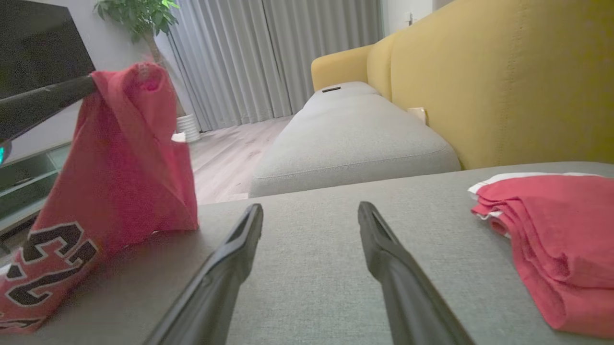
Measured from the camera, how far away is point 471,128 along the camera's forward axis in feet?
1.767

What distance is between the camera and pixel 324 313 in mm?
191

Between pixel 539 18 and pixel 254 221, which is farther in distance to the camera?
pixel 539 18

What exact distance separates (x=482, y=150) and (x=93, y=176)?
0.689 m

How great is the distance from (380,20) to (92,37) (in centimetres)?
329.6

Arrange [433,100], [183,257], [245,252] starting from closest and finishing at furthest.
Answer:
1. [245,252]
2. [183,257]
3. [433,100]

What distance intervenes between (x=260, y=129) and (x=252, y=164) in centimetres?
143.4

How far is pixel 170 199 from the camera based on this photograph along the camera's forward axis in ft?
1.009

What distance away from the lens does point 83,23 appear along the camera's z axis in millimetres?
2195

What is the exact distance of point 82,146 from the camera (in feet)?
0.783

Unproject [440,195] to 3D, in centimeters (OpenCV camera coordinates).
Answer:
(17.5, 0.5, 31.1)

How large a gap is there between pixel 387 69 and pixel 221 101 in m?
3.046

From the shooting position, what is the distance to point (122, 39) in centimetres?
263.3

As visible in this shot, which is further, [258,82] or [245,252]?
[258,82]

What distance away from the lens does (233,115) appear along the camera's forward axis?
3.840 m

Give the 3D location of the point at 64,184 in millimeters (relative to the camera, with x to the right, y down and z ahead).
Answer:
(-252, -8, 236)

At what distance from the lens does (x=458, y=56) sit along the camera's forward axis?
559mm

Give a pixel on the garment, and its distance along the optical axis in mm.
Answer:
[120, 168], 277 mm
